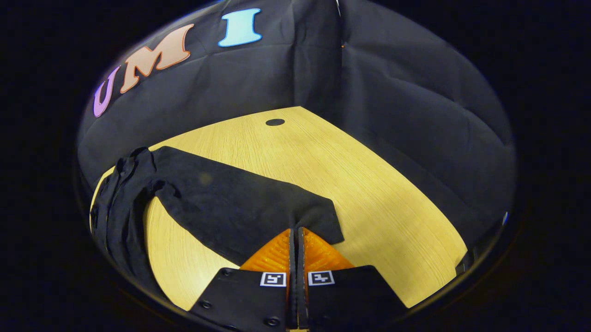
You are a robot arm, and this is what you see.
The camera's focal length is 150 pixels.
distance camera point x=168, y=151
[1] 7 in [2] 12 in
2
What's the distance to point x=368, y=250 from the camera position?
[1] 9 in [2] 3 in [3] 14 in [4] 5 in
4
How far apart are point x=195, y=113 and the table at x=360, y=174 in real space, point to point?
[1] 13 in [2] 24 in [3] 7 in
2
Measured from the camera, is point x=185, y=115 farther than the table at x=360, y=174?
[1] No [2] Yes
2
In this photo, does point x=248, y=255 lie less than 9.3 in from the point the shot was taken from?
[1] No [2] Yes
2
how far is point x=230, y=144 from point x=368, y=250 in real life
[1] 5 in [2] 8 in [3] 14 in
3
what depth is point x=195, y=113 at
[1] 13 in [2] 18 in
2
